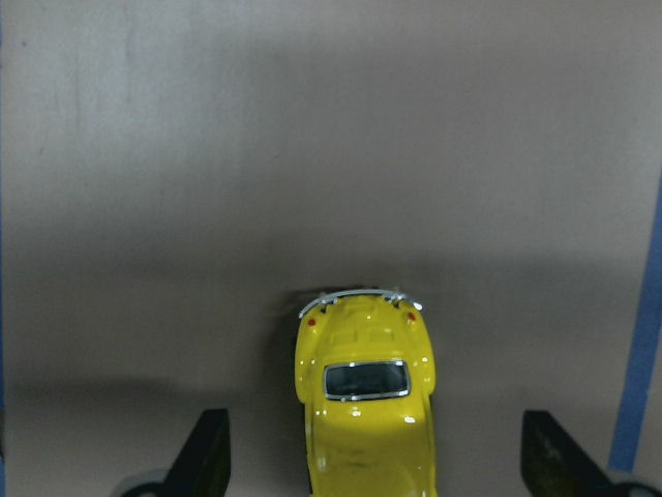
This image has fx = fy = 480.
Query: Compute the up-down displacement of the yellow beetle car at pixel 364,359 from the gripper's pointing axis in the gripper's own frame. I need it in metres. Answer in a sentence.
Result: The yellow beetle car at pixel 364,359 is 0.027 m up.
Query: Tell me the sideways distance I'd have to cover to line up with the yellow beetle car at pixel 364,359. I need it in metres. Tell me briefly.
Result: 0.003 m left, roughly.
